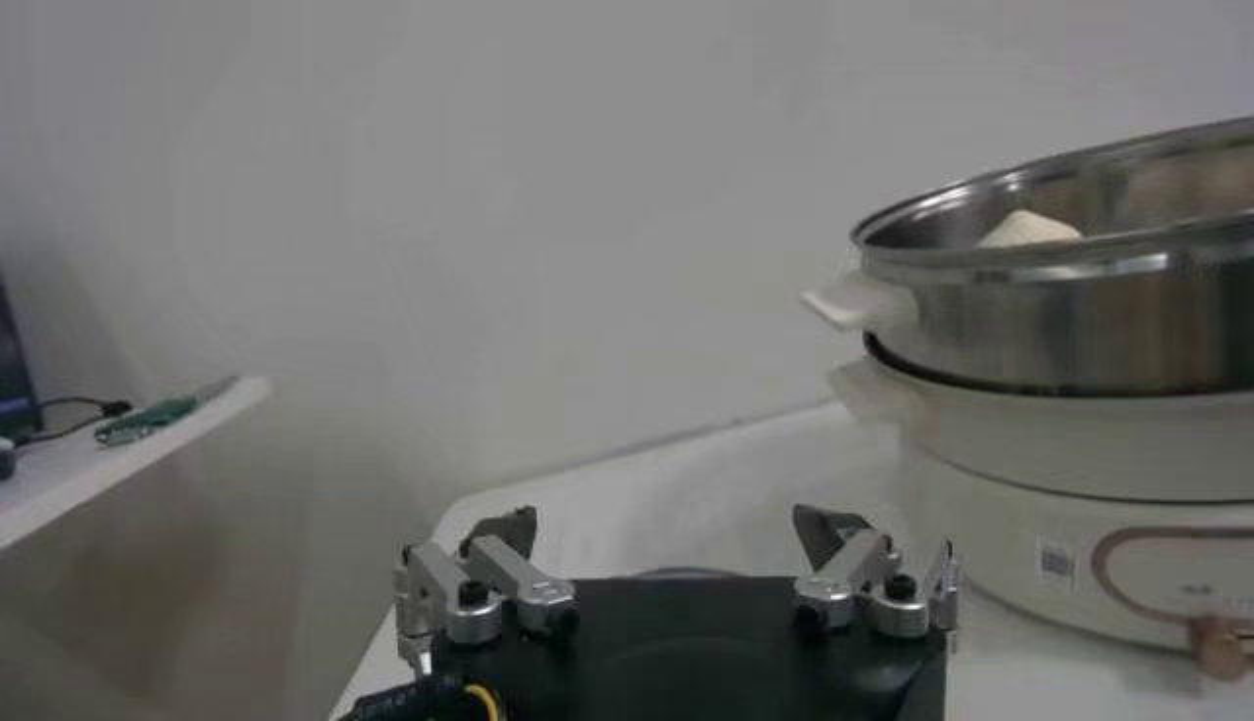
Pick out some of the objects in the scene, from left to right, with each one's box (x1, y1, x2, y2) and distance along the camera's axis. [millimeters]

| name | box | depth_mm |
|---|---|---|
| black monitor | [0, 282, 41, 439] | 635 |
| stainless steel steamer pot | [805, 118, 1254, 396] | 265 |
| white electric cooker | [831, 359, 1254, 676] | 306 |
| white food piece | [976, 210, 1082, 249] | 433 |

